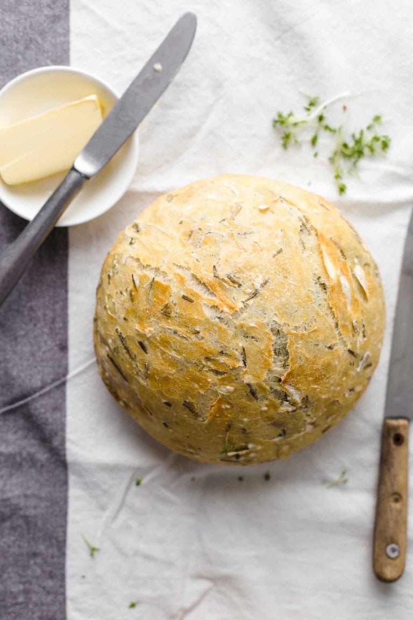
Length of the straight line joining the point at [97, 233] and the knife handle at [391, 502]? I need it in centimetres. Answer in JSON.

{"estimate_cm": 27.9}

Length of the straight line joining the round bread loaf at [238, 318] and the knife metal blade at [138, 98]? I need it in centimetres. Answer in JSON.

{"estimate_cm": 17.1}

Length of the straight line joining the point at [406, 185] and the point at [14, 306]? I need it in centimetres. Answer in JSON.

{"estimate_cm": 29.0}

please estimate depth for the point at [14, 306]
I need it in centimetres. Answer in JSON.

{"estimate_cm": 65.2}

